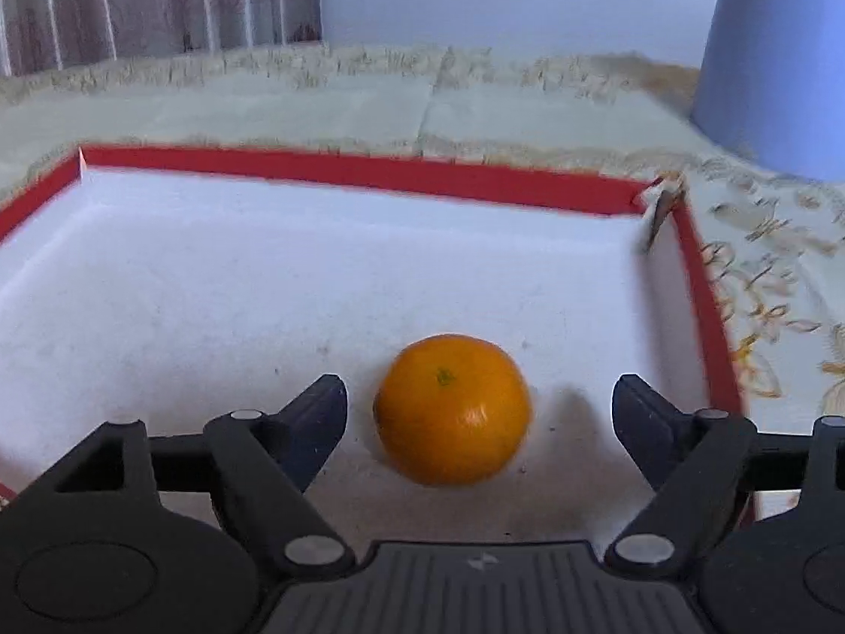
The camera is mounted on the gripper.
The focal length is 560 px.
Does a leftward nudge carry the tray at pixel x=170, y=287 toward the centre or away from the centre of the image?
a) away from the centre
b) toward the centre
a)
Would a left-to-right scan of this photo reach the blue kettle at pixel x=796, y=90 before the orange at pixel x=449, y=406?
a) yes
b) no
b)
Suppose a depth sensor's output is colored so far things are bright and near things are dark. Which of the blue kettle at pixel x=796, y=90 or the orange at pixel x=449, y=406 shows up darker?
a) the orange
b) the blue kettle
a)
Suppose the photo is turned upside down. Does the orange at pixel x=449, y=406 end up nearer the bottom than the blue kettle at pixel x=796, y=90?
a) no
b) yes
a)
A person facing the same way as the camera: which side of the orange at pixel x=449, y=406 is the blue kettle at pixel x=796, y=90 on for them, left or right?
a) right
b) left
a)
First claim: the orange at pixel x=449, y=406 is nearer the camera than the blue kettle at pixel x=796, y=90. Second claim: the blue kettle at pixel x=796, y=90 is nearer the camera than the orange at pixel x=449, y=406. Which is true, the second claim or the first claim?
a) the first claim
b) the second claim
a)
